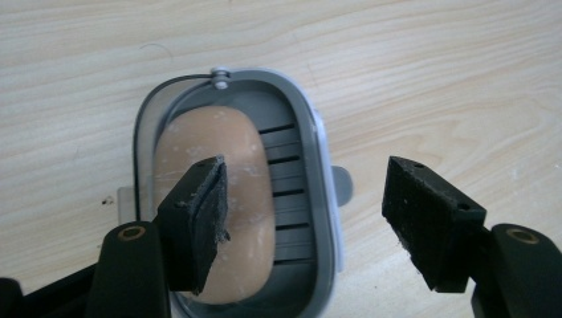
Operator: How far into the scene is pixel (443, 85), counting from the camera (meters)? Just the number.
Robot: 0.236
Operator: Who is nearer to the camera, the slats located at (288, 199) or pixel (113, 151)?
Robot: slats located at (288, 199)
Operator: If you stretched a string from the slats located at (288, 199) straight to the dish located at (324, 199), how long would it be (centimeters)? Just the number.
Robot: 1.9
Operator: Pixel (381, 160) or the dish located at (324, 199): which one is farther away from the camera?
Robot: pixel (381, 160)
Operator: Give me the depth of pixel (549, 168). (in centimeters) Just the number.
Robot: 25.1
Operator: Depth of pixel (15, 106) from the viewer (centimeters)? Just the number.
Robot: 16.2
